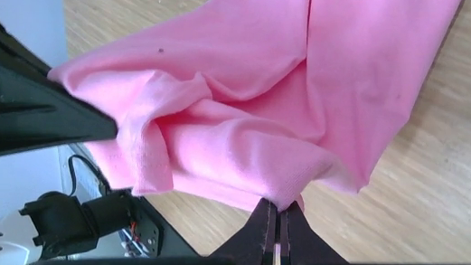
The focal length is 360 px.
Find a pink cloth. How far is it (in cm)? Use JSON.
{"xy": [279, 87], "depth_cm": 25.6}
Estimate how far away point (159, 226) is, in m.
0.538
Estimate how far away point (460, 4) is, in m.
0.206
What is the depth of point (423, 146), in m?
0.243
